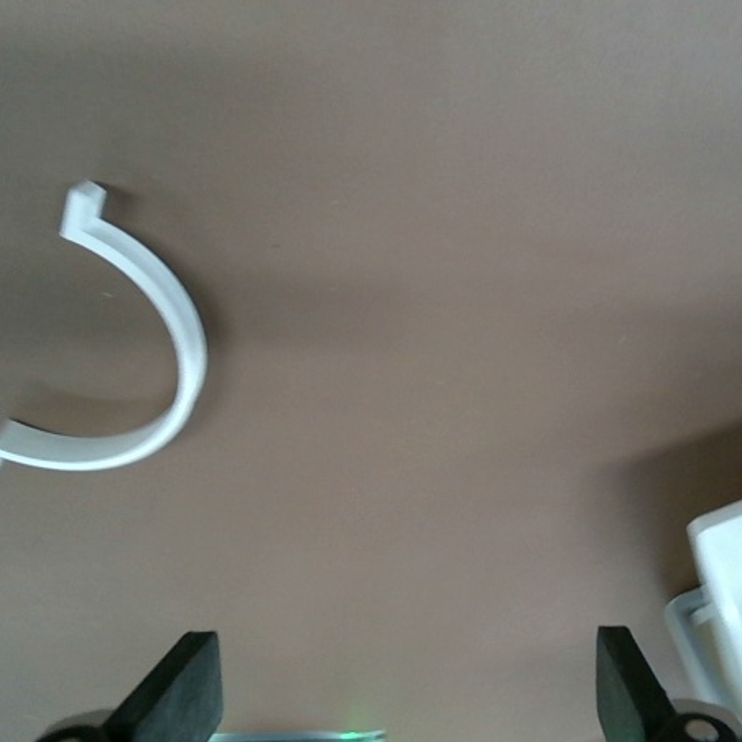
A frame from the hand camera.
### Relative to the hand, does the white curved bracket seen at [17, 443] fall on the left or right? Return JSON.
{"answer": "left"}

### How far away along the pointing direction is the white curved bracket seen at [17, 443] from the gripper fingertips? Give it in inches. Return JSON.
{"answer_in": 8.7}

